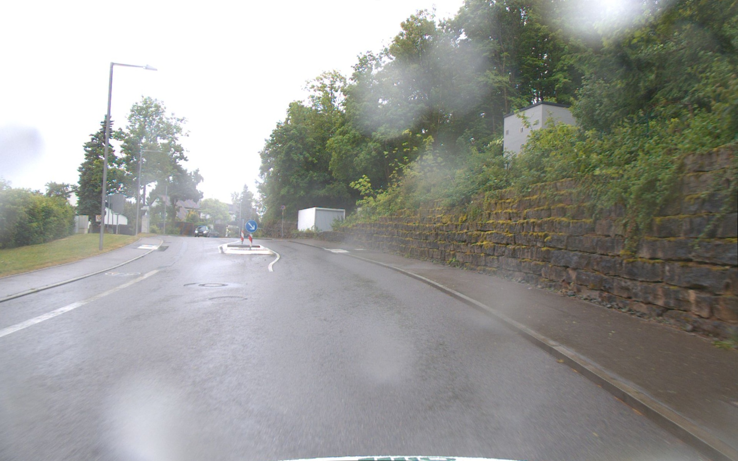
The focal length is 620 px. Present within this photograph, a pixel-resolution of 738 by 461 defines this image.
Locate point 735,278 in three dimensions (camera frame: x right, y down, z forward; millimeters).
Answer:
(4847, 669, 8355)

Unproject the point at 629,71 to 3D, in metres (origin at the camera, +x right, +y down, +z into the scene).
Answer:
(5.55, -3.23, 13.53)

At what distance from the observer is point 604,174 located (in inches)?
554

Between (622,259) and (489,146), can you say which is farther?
(489,146)

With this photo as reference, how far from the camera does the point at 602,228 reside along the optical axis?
13420mm

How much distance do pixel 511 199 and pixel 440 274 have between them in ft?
11.0

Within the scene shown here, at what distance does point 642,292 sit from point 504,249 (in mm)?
7924

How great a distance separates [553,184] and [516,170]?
208 inches

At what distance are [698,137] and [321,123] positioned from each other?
188 ft

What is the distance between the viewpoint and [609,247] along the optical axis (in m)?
12.5

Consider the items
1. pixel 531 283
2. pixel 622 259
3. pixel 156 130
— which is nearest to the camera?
pixel 622 259

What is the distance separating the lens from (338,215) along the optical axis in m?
59.0

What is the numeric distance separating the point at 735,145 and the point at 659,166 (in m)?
2.13

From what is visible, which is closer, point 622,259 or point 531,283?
point 622,259

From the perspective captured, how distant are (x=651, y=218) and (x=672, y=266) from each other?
127 centimetres

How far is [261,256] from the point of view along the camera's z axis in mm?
30453

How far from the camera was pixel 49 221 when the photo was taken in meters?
36.4

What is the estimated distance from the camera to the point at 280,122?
65393 millimetres

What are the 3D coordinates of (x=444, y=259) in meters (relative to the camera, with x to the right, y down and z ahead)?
(2.84, 1.26, 25.37)

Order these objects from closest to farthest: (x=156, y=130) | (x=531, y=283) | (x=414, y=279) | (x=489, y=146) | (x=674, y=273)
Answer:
(x=674, y=273)
(x=531, y=283)
(x=414, y=279)
(x=489, y=146)
(x=156, y=130)

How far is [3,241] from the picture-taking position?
96.3ft

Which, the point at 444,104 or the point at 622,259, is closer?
the point at 622,259

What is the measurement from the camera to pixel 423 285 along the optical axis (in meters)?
17.2
